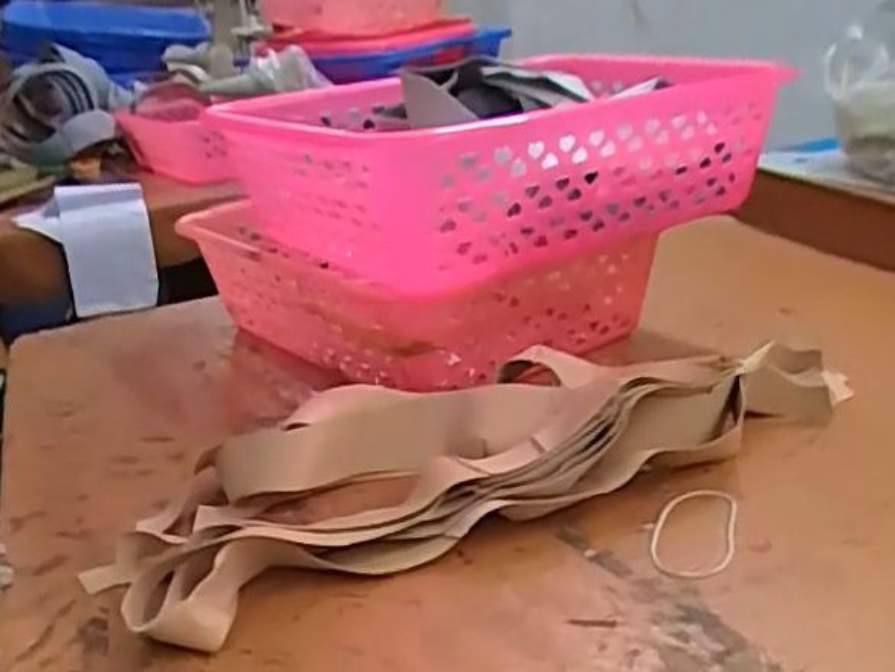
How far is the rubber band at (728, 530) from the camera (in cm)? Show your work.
Opposite edges: (694, 490), (694, 580)
Actual size ≈ 5.5 cm
Size in the image = 580 - 490 = 90 px
Focal length ≈ 930 px
Depth = focal length * actual size / size in the image = 930 * 5.5 / 90 = 56.8 cm
